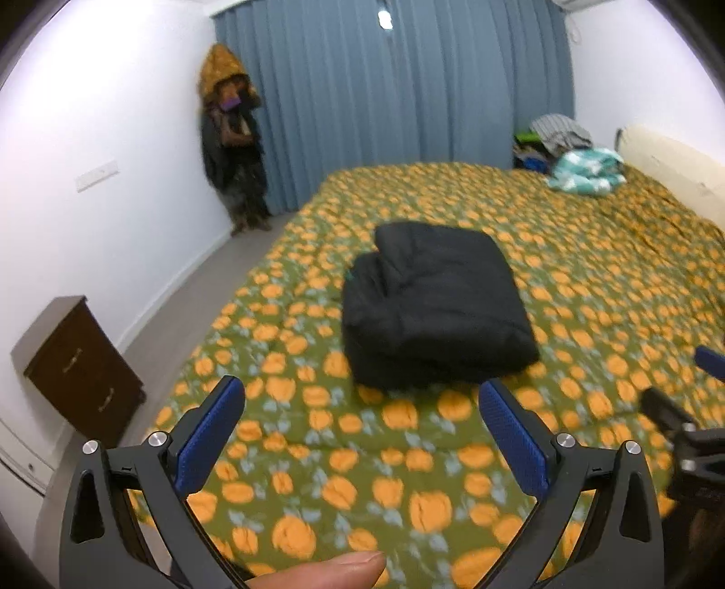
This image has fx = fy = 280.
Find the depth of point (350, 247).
About 73.2 centimeters
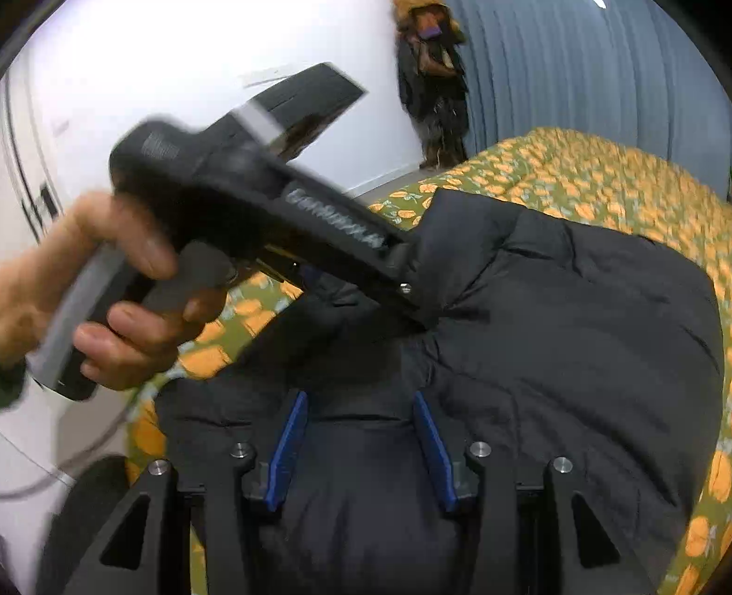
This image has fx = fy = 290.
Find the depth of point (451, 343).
About 14.3 centimeters
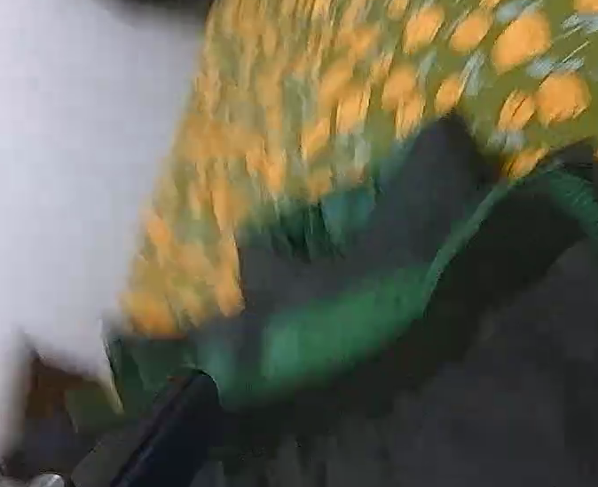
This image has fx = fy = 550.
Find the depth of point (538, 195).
About 24.4 centimeters
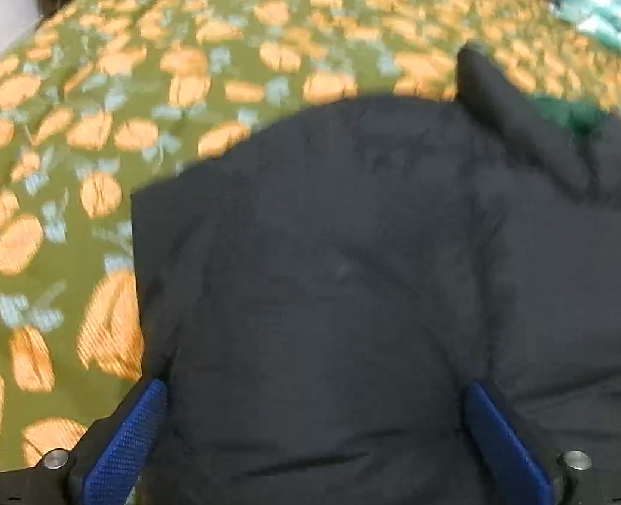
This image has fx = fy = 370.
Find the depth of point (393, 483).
About 8.5 centimeters
